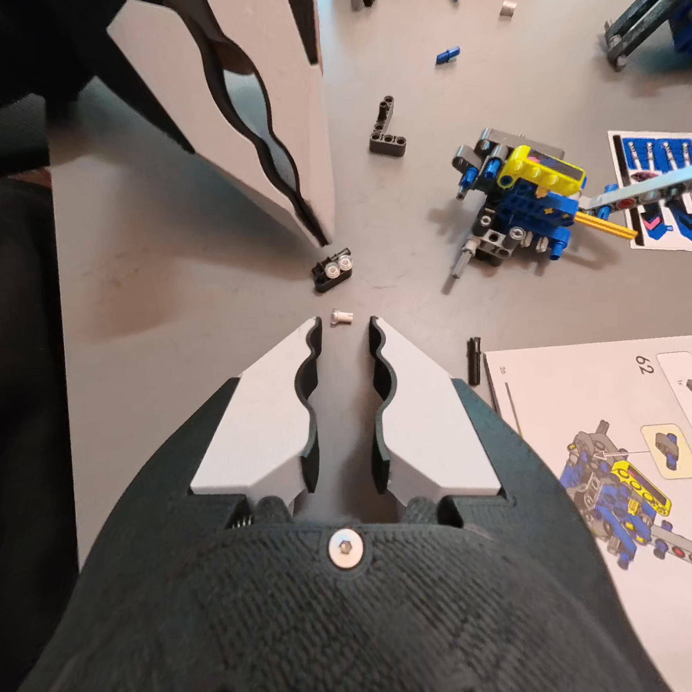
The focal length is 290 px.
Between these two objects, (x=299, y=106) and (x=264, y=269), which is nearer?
(x=299, y=106)

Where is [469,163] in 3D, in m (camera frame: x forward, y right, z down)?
(0.142, 0.060, -0.089)

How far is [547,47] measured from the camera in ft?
0.68

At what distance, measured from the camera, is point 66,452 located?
5.85 inches

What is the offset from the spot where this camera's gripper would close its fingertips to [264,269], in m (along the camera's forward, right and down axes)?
(0.016, -0.047, -0.030)

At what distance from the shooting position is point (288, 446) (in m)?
0.07

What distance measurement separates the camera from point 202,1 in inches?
3.78

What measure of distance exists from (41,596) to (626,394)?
28.3 cm

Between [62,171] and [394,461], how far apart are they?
0.916ft

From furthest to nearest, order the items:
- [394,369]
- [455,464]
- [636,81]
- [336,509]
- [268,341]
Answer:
[636,81]
[268,341]
[336,509]
[394,369]
[455,464]

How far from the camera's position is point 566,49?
204mm

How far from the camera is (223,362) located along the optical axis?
0.506ft

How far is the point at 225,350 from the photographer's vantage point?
0.512 ft

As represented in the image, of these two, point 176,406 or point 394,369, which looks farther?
point 176,406

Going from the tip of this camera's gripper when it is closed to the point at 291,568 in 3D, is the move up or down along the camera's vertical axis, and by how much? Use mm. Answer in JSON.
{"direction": "down", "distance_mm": 51}

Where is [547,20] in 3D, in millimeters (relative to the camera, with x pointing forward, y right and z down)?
(213, 148, -239)

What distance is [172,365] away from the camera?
155mm

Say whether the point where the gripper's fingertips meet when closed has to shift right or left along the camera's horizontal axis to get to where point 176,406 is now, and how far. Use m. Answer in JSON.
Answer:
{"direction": "left", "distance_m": 0.087}

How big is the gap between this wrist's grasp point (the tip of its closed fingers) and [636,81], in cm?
25.4

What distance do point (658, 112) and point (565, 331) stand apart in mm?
168

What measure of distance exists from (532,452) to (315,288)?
0.12 meters

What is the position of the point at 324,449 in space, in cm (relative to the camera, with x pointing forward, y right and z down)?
(14.0, -1.0, 5.0)

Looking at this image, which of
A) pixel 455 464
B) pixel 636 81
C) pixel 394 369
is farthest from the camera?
pixel 636 81

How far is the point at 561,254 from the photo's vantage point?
16.2 centimetres

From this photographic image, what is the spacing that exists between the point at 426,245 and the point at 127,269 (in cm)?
17.7

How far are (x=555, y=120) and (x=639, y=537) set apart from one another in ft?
0.77

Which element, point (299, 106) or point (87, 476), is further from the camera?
point (87, 476)
